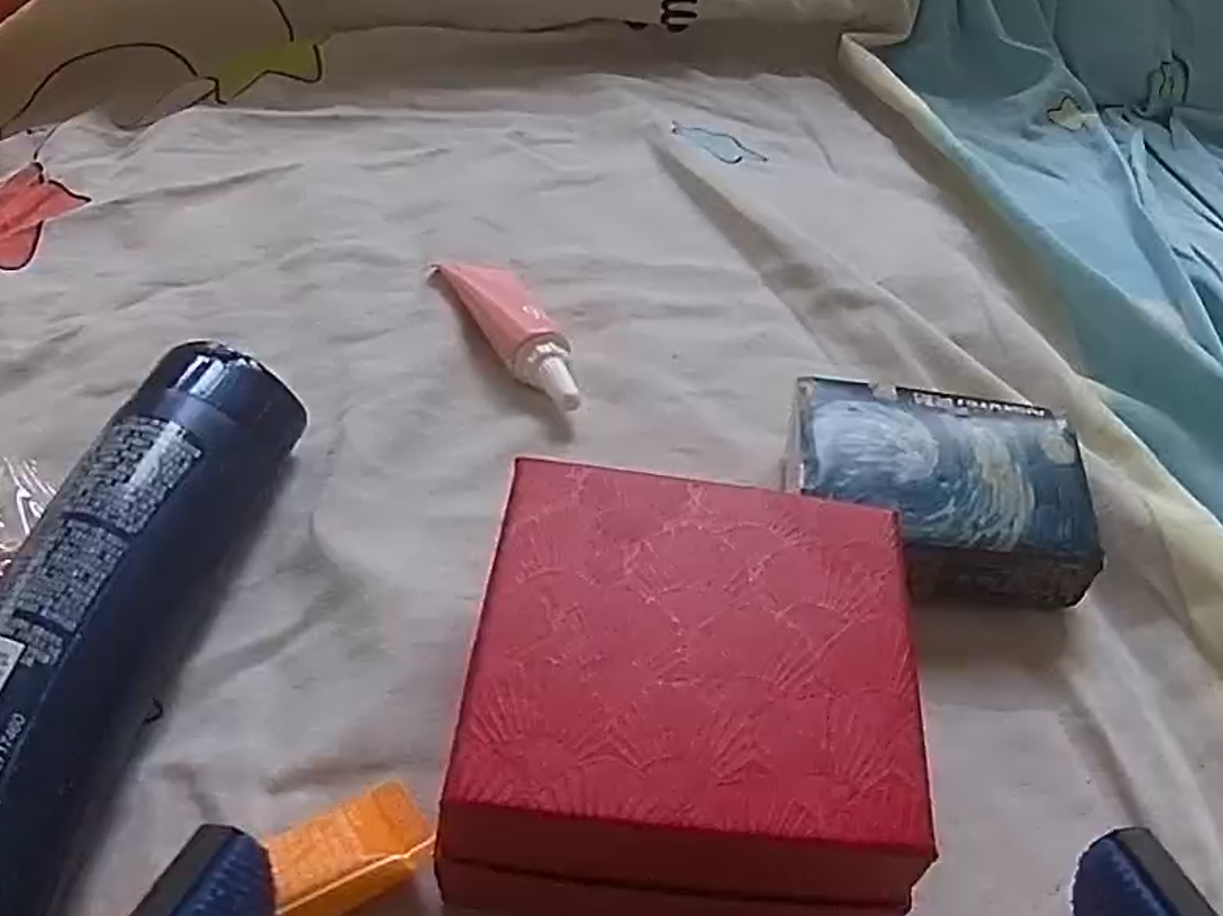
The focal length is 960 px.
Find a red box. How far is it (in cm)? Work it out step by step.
Pixel: (690, 702)
Opposite edges: (466, 676), (921, 737)
Apparent size = √((921 - 466)² + (737 - 676)²) = 459 px
Real size ≈ 6.5 cm
Distance = focal length × real size / apparent size = 960 × 6.5 / 459 = 13.6 cm
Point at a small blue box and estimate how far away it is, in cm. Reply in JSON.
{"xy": [986, 483], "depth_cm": 18.7}
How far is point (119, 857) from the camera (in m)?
0.140
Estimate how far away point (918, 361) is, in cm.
24.3
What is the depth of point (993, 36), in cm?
38.2
